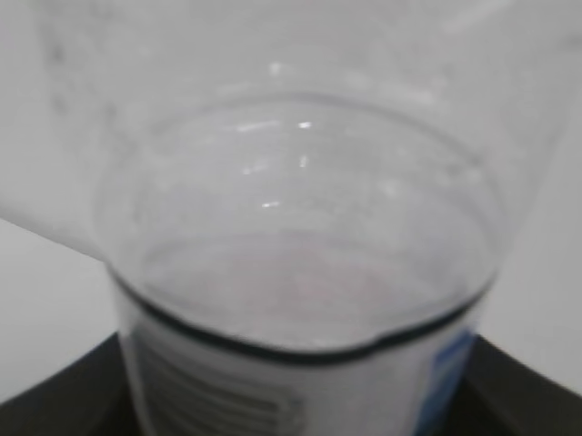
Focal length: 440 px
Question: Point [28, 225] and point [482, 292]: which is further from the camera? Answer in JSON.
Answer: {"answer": "point [28, 225]"}

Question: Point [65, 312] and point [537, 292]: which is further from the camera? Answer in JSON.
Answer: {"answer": "point [65, 312]"}

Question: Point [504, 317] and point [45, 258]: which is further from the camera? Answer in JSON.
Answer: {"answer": "point [45, 258]"}

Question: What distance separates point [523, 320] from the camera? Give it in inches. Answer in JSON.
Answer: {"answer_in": 14.2}

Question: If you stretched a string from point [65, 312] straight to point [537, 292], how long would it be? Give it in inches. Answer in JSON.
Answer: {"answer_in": 15.8}

